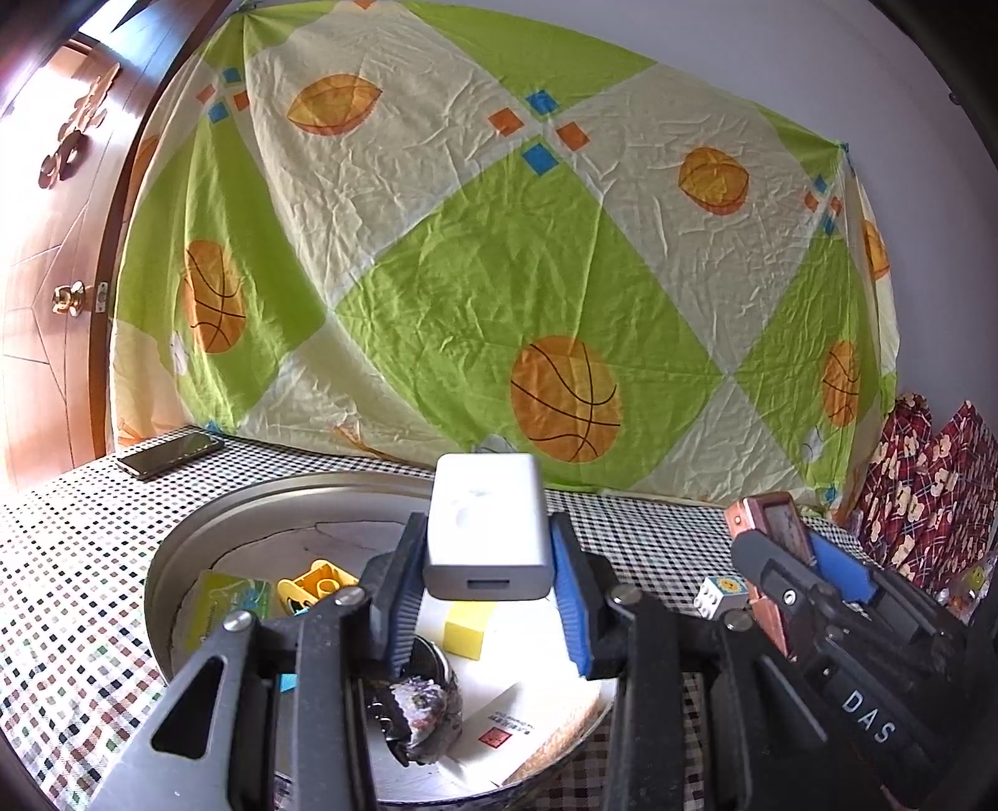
### How much jaw opening does the white charger require (cm)? Round it.
4 cm

### quick check: the dark phone seen at (178, 446) or the round metal-walled container closer to cam?
the round metal-walled container

